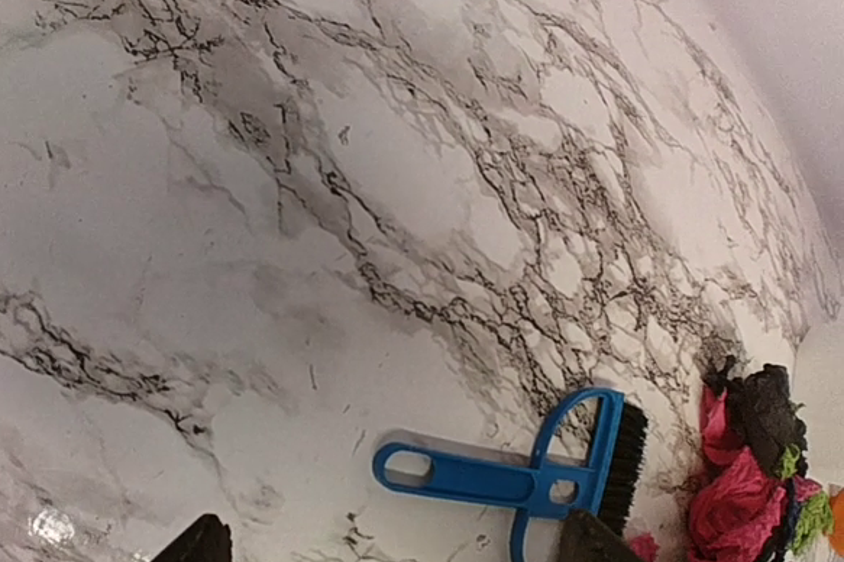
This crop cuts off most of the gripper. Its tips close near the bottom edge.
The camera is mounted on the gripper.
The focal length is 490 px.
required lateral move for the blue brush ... Right.
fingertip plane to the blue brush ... 7.6 cm.
